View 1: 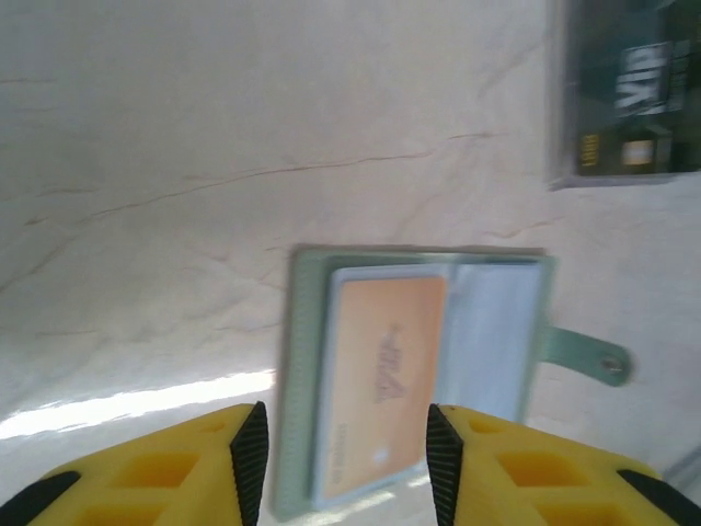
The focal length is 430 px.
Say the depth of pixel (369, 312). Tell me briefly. Close to 17.2 centimetres.
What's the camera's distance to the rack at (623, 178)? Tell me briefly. The rack at (623, 178) sits about 21.3 centimetres away.
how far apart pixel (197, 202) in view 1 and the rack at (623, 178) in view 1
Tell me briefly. About 20.4 centimetres, straight-line.
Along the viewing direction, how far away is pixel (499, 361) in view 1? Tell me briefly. 23.1 centimetres, roughly.
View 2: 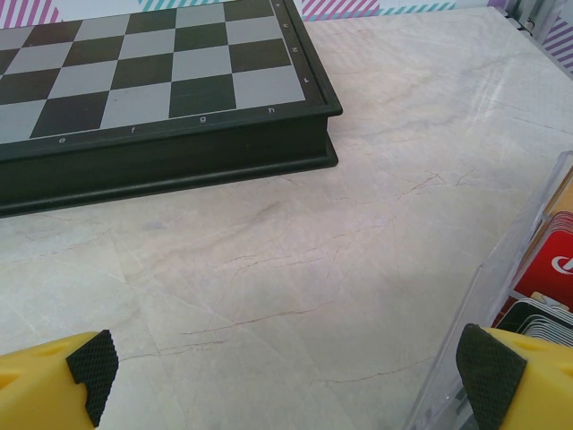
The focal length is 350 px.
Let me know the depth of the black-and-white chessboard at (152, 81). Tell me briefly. Looks like 23.1 centimetres.
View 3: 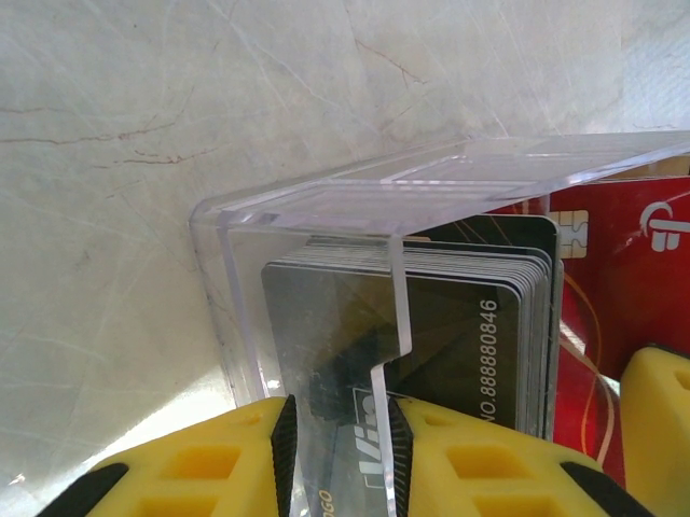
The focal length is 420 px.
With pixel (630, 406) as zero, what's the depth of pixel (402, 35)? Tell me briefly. The gap is 2.2 centimetres.
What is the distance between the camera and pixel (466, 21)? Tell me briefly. Roughly 12.8 centimetres from the viewpoint.
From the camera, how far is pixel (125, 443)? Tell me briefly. Somewhere near 9.3 centimetres.
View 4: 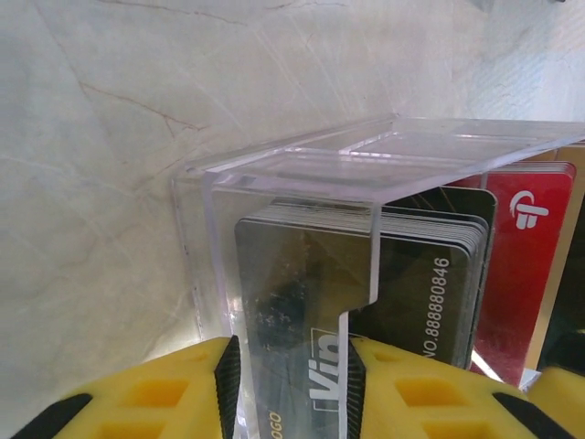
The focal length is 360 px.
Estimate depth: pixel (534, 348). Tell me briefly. Roughly 10.9 centimetres from the viewpoint.
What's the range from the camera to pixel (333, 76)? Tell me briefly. Roughly 11.3 centimetres from the viewpoint.
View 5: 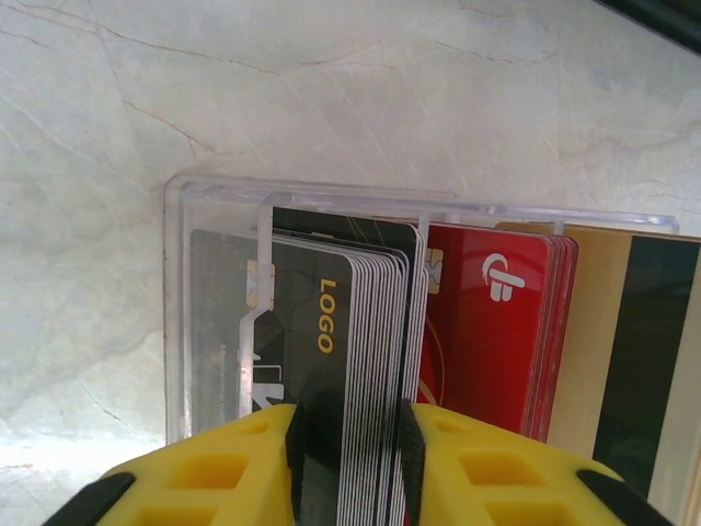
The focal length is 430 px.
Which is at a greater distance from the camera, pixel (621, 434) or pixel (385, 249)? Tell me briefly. My answer is pixel (621, 434).
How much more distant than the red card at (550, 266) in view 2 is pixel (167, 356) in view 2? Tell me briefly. Approximately 3.7 centimetres.
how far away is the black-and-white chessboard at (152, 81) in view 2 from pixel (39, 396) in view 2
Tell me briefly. Around 20.9 centimetres, point to point.
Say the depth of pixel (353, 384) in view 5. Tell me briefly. Around 8.6 centimetres.
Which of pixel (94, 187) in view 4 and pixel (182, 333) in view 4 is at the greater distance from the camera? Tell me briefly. Pixel (182, 333) in view 4, it's more distant.
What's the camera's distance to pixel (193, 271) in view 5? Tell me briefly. Somewhere near 12.5 centimetres.
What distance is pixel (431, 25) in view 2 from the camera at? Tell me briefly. 34.8 centimetres or so.
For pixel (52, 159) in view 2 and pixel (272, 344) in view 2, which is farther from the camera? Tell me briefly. Pixel (52, 159) in view 2, I'd say.
